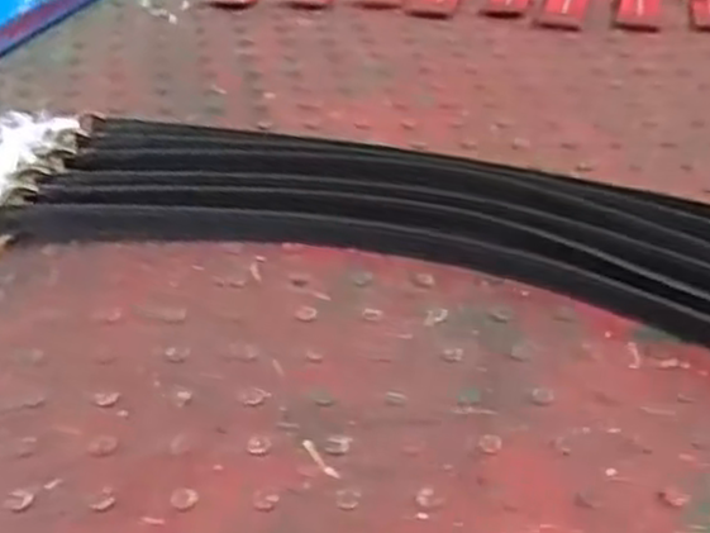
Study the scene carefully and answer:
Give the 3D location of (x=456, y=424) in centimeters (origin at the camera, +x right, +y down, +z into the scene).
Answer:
(4.2, 6.6, 39.1)

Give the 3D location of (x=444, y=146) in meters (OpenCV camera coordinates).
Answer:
(0.056, -0.075, 0.603)

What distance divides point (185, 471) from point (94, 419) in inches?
2.09

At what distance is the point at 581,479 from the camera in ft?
1.203

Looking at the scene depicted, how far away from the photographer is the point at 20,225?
19.50 inches

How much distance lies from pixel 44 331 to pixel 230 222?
120 millimetres

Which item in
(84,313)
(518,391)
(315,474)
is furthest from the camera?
(84,313)

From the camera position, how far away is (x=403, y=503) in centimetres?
35.8

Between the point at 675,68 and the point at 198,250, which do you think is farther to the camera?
the point at 675,68

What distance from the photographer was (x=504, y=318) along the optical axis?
45.3 cm

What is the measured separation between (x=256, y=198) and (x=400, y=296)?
0.119 meters

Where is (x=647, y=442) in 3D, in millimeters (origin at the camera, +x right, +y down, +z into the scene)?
(120, 72, 385)

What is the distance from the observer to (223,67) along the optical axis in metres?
0.709

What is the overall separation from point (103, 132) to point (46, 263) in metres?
0.119

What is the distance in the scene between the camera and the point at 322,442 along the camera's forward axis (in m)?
0.384

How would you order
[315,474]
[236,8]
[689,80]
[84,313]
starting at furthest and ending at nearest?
1. [236,8]
2. [689,80]
3. [84,313]
4. [315,474]

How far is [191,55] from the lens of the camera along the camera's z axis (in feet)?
2.402

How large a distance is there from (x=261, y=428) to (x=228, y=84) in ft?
1.173

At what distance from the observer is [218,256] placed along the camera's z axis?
19.67 inches

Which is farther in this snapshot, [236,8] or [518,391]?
[236,8]

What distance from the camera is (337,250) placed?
50.3cm

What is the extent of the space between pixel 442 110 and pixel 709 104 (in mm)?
183

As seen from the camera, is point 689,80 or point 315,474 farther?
point 689,80
